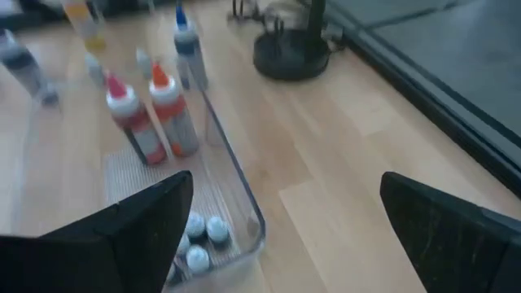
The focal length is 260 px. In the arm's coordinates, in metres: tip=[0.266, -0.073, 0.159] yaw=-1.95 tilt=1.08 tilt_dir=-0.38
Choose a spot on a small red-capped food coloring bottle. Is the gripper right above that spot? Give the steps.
Small red-capped food coloring bottle: at (131, 116)
Where the gripper would land: (274, 290)
Gap right in the image: about -0.142 m
Gap up in the image: about 0.140 m
Image right, in the arm's axes = (cos(yaw), sin(yaw)) = (cos(-1.95), sin(-1.95)) = (-0.370, -0.929)
Image up, in the arm's axes = (-sin(yaw), cos(yaw)) = (0.929, -0.370)
Move = gap right * image right + gap up * image up = -0.142 * (-0.370, -0.929) + 0.140 * (0.929, -0.370) = (0.183, 0.080) m
Target = tip + move = (0.266, -0.073) + (0.183, 0.080) = (0.449, 0.007) m
Length of the move = sqrt(0.183^2 + 0.080^2) = 0.200 m
Lined up (within 0.02 m)? 0.200 >= 0.02, so no
